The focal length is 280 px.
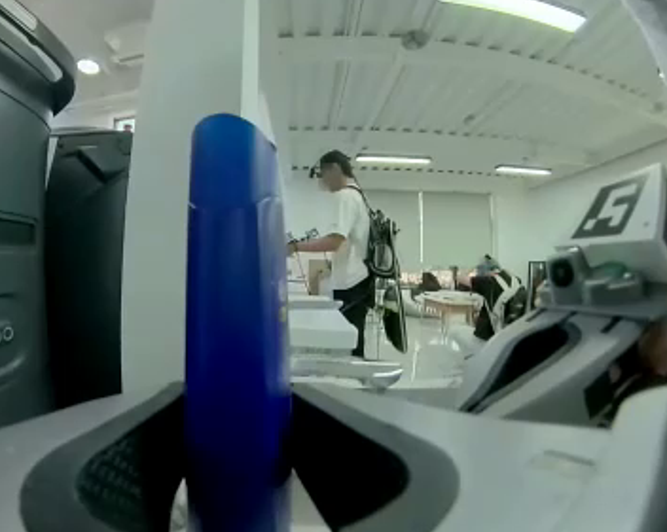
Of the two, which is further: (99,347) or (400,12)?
(400,12)

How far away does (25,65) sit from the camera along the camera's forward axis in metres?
0.211

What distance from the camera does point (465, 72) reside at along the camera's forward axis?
2.702m

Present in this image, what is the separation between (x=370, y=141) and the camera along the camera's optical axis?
4.406m

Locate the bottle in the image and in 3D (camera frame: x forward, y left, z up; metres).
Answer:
(241, 389), at (0.083, 0.027, -0.039)

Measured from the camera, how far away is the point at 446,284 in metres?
5.387

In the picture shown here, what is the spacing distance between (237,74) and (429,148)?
4.607 meters

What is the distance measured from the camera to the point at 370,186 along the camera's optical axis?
17.009 feet

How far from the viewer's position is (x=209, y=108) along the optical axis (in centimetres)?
47.0

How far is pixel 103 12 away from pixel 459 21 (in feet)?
13.963

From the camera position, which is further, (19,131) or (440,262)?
(440,262)

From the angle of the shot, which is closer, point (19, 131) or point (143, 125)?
point (19, 131)

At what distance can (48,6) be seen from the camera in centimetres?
157.0

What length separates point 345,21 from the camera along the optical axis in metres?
1.990

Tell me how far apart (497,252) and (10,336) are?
640.7cm

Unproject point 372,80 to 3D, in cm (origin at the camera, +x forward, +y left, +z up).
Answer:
(288.4, -53.3, 198.5)

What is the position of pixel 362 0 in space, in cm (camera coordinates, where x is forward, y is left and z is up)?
(176.6, -38.6, 198.2)

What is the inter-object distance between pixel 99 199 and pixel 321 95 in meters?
3.246
